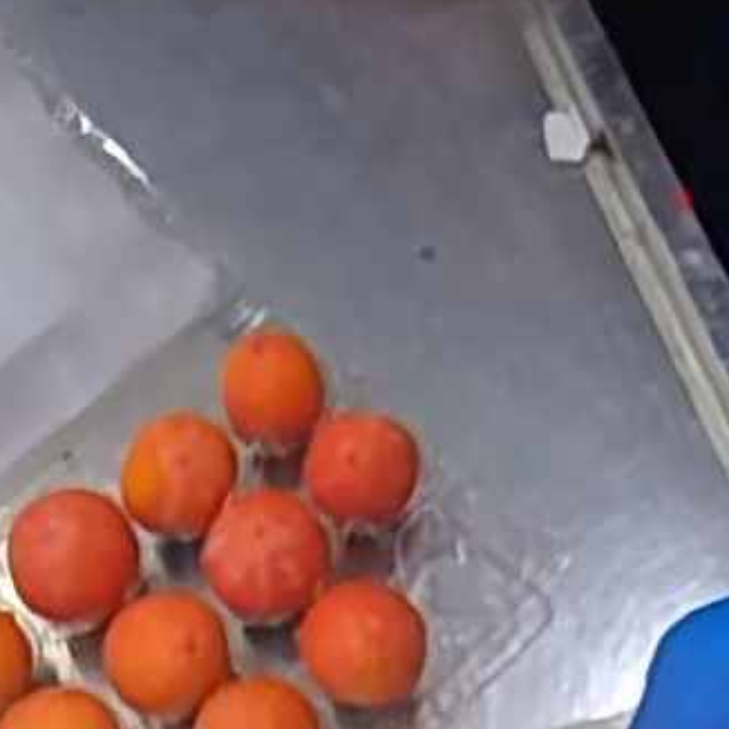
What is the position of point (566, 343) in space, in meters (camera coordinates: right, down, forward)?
(0.078, -0.008, 0.645)

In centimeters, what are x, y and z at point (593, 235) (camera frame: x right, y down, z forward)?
(9.2, -5.2, 67.1)

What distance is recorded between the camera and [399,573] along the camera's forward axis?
59.2 cm

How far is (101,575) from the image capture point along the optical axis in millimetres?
575

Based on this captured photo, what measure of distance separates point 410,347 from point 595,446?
3.19 inches

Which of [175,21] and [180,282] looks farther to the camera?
[175,21]

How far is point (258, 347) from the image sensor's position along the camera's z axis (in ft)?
1.959

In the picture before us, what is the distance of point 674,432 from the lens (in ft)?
2.041

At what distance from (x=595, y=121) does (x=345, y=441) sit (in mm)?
207

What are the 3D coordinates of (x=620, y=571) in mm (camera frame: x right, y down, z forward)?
(90, 72, 588)

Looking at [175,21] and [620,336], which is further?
[175,21]

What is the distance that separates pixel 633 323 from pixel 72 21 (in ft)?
0.970

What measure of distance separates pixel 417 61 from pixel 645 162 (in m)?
0.118

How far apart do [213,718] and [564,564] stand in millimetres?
140

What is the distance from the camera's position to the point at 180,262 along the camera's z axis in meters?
0.647

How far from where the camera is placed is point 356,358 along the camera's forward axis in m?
0.639

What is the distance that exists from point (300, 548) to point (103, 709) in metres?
0.085

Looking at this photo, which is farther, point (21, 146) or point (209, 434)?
point (21, 146)

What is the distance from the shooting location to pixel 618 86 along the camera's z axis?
0.687 meters

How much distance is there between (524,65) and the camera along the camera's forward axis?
28.47 inches

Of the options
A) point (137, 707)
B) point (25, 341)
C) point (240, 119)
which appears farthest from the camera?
point (240, 119)

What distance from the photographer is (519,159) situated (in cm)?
69.3

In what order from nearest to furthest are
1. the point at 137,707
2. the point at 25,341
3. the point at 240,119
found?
the point at 137,707 → the point at 25,341 → the point at 240,119
